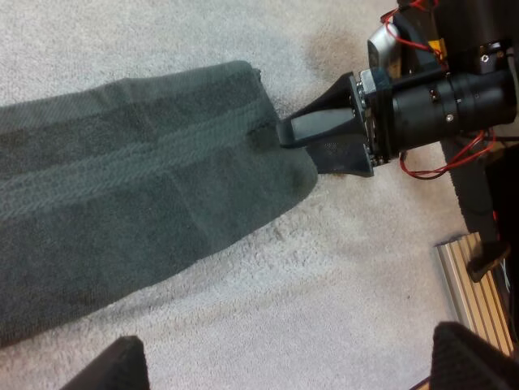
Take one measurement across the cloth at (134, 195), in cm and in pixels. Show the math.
True size ≈ 13.5 cm
Opposite edges: (94, 89), (165, 278)
Size in pixels = √((165 − 94)² + (278 − 89)²) = 202 px
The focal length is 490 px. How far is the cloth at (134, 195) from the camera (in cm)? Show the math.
Distance from the camera = focal length × true size ÷ size in pixels = 490 × 13.5 ÷ 202 = 32.7 cm
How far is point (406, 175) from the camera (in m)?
0.57
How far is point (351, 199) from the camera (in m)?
0.50
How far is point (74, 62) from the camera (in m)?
0.33
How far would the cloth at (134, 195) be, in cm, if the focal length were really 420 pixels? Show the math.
Distance from the camera = focal length × true size ÷ size in pixels = 420 × 13.5 ÷ 202 = 28.1 cm
